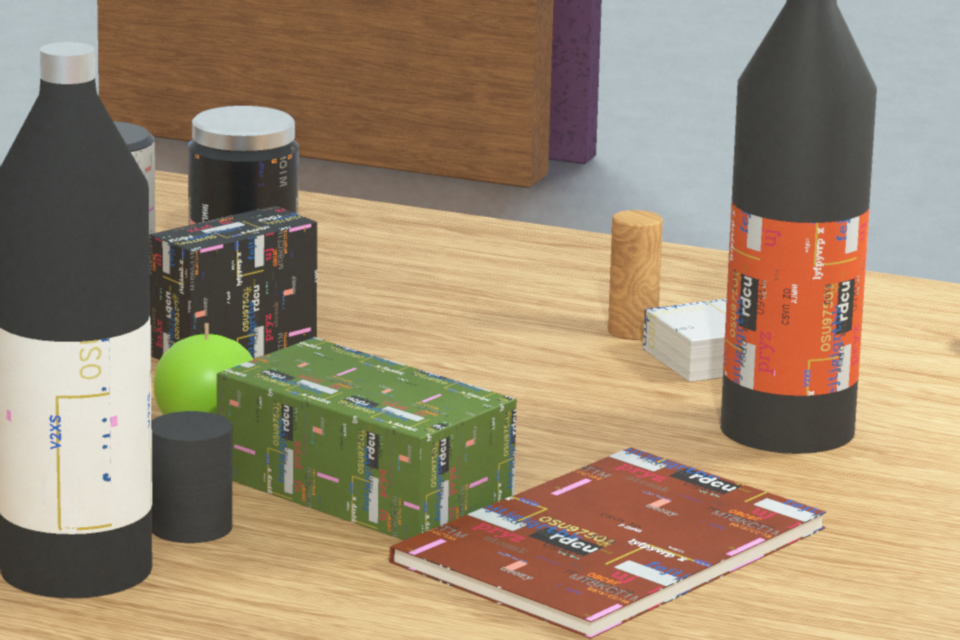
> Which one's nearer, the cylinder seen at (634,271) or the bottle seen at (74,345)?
the bottle
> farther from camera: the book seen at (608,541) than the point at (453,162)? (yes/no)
no
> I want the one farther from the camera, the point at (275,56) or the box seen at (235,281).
the point at (275,56)
